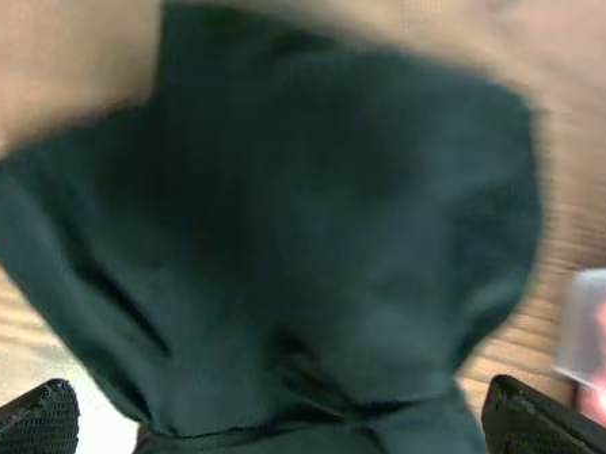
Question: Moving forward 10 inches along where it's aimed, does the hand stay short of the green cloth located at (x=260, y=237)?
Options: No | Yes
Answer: No

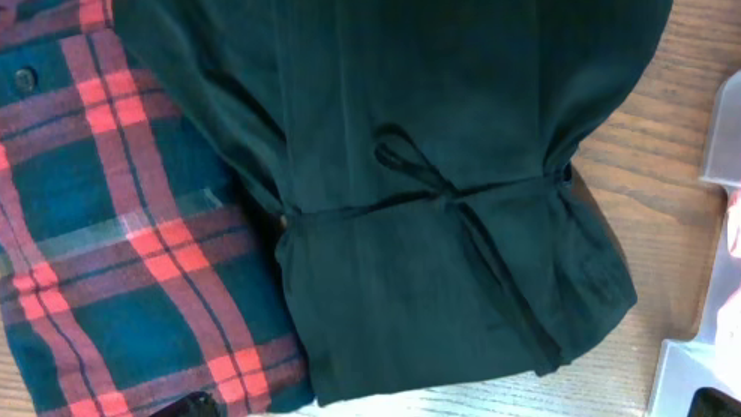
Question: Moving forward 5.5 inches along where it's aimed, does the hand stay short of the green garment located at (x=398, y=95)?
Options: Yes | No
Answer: Yes

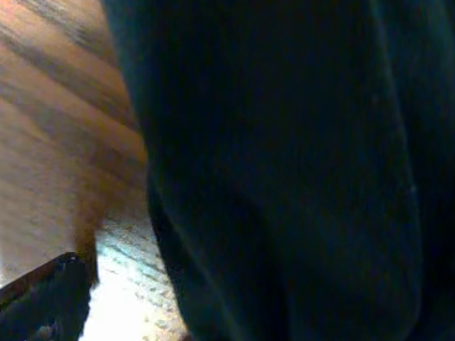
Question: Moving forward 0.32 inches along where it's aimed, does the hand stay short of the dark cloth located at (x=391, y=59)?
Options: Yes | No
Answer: Yes

